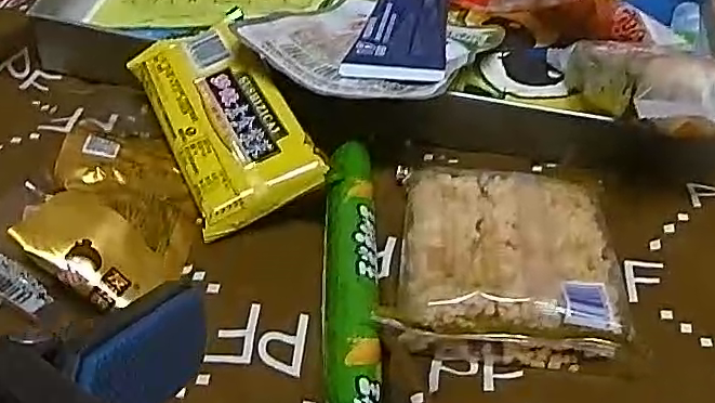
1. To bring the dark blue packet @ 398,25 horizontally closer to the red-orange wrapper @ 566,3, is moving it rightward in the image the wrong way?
no
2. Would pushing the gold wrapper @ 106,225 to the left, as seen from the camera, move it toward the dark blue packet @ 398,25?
no
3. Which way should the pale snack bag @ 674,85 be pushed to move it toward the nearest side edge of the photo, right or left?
right
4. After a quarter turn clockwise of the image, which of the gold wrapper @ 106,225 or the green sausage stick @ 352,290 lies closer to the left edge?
the green sausage stick
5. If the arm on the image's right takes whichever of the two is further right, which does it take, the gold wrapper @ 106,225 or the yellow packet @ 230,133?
the yellow packet
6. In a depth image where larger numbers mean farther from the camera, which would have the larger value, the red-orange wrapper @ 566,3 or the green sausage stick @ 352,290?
the red-orange wrapper
